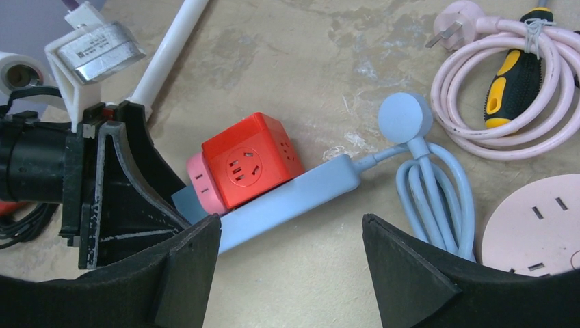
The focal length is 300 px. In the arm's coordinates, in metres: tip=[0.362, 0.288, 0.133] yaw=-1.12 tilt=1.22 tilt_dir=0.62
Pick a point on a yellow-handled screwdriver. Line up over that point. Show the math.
Yellow-handled screwdriver: at (514, 89)
Where the gripper would land: (350, 245)
Gap right in the picture ≈ 0.131 m
Gap up in the picture ≈ 0.097 m
Picture right, in the arm's axes = (cos(yaw), sin(yaw)) = (cos(-1.12), sin(-1.12)) = (0.436, -0.900)
Picture up, in the arm's axes = (-sin(yaw), cos(yaw)) = (0.900, 0.436)
Move = gap right × picture right + gap up × picture up = 0.131 × (0.436, -0.900) + 0.097 × (0.900, 0.436) = (0.144, -0.076) m
New position = tip + move = (0.362, 0.288) + (0.144, -0.076) = (0.506, 0.212) m
Length of the move = √(0.144² + (-0.076)²) = 0.163 m
Lined up already (within 0.02 m)? 0.163 ≥ 0.02, so no
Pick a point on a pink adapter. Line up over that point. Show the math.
Pink adapter: at (198, 170)
Where the gripper would land: (350, 245)
Gap right in the picture ≈ -0.103 m
Gap up in the picture ≈ 0.056 m
Picture right, in the arm's axes = (cos(yaw), sin(yaw)) = (cos(-1.12), sin(-1.12)) = (0.436, -0.900)
Picture up, in the arm's axes = (-sin(yaw), cos(yaw)) = (0.900, 0.436)
Move = gap right × picture right + gap up × picture up = -0.103 × (0.436, -0.900) + 0.056 × (0.900, 0.436) = (0.005, 0.117) m
New position = tip + move = (0.362, 0.288) + (0.005, 0.117) = (0.367, 0.405) m
Length of the move = √(0.005² + 0.117²) = 0.117 m
Lined up already (within 0.02 m)? 0.117 ≥ 0.02, so no
